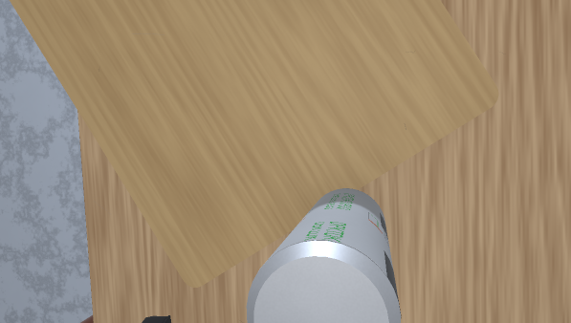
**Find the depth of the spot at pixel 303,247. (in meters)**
Close to 0.117m.

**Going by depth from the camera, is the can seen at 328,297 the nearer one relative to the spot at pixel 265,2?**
Yes

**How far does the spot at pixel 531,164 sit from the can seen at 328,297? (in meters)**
0.183m

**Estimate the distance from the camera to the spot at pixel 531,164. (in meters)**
Estimated at 0.214m.

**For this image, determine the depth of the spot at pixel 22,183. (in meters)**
It's 1.277m away.

